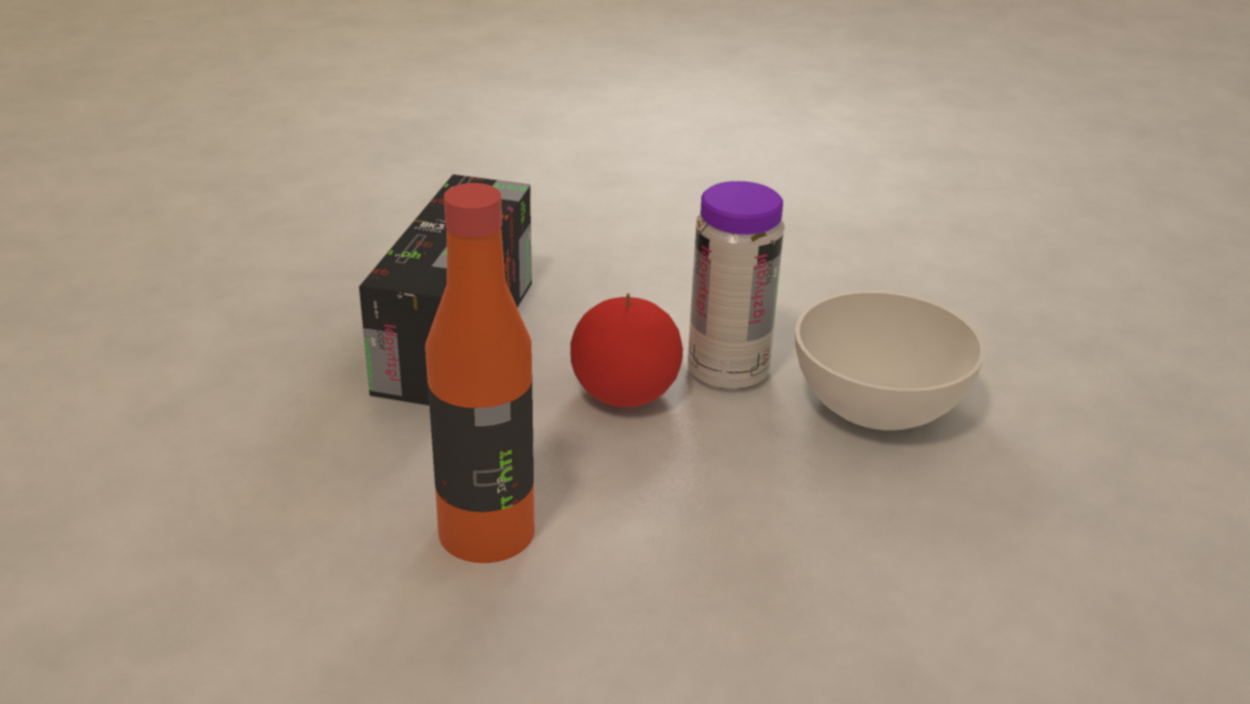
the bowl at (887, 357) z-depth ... 964 mm.
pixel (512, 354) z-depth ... 716 mm.
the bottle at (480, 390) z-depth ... 716 mm.
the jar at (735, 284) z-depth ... 892 mm.
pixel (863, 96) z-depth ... 1437 mm.
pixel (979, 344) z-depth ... 901 mm.
